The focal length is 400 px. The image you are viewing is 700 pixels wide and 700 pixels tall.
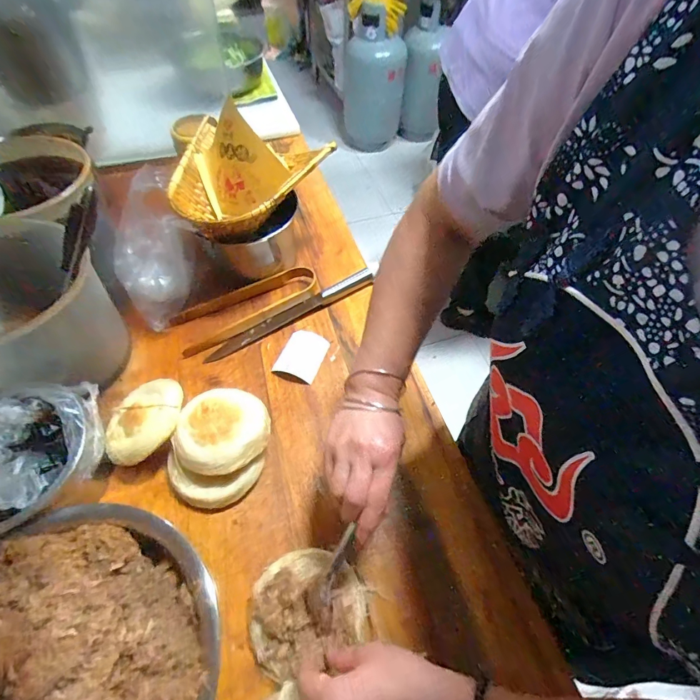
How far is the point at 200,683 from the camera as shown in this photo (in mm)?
339

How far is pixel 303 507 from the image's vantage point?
0.499 m

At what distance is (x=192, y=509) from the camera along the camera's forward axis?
0.491m

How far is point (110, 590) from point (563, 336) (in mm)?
443

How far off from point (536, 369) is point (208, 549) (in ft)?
1.377

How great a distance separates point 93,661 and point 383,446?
0.295 m

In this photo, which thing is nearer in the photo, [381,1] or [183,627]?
[183,627]

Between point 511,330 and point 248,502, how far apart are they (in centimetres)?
38.7

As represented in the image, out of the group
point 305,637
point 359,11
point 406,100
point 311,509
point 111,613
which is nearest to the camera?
point 111,613

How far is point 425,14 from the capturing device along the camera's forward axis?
2012mm

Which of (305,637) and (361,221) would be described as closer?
(305,637)

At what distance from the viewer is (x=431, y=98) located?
7.439ft

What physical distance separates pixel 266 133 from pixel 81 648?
1165 millimetres

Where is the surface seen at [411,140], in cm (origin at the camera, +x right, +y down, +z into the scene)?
(36.7, -124.5, 238.0)

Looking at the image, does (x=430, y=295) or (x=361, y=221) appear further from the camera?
(x=361, y=221)

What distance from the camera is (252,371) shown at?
0.616 meters

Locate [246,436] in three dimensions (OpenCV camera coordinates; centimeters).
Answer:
(-12.4, 10.5, 48.3)

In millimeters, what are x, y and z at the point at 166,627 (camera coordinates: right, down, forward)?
(-172, 259, 375)

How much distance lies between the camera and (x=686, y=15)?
169mm

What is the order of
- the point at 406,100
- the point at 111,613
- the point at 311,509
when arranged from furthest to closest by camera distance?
the point at 406,100
the point at 311,509
the point at 111,613

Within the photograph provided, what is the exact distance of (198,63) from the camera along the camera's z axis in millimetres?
1020

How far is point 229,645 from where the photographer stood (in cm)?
42.0

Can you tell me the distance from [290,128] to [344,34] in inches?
59.82
